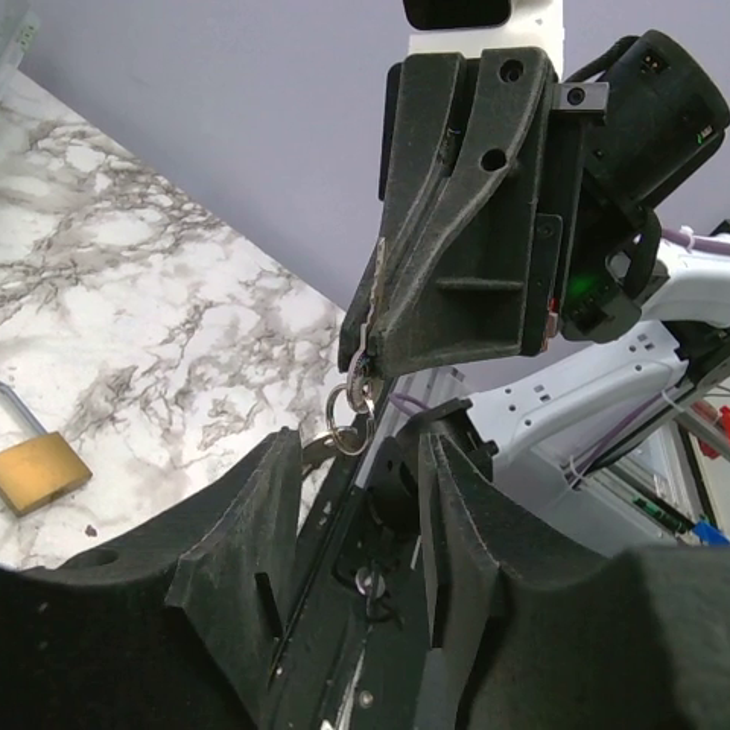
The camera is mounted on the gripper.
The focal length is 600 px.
**how much do we shift the wrist sideways to center the fingers on the padlock**
239mm left

**How far is it, along the gripper's heading, from the fingertips to the padlock?**
Approximately 134mm

